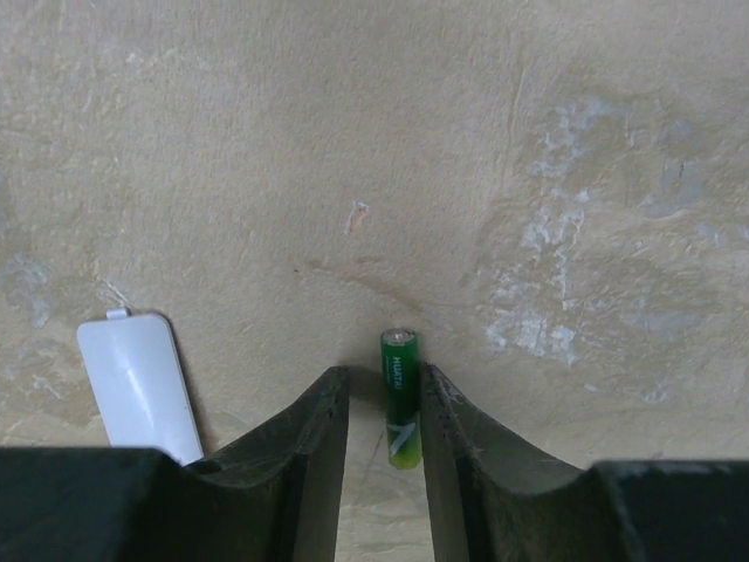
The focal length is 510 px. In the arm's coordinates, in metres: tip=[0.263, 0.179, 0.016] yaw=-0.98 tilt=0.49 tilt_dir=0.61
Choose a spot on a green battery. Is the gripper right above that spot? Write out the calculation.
Green battery: at (400, 344)
Where the gripper would land: (381, 377)
Offset right in the picture ≈ 0.006 m
Offset up in the picture ≈ 0.011 m
Picture right, in the arm's axes = (cos(yaw), sin(yaw)) = (cos(-0.98), sin(-0.98)) = (0.557, -0.830)
Picture up, in the arm's axes = (-sin(yaw), cos(yaw)) = (0.830, 0.557)
Move = offset right × picture right + offset up × picture up = 0.006 × (0.557, -0.830) + 0.011 × (0.830, 0.557) = (0.012, 0.001) m
Goal = tip + move = (0.263, 0.179) + (0.012, 0.001) = (0.275, 0.180) m
Distance to move = √(0.012² + 0.001²) = 0.012 m
Lined up (within 0.02 m)? 0.012 < 0.02, so yes
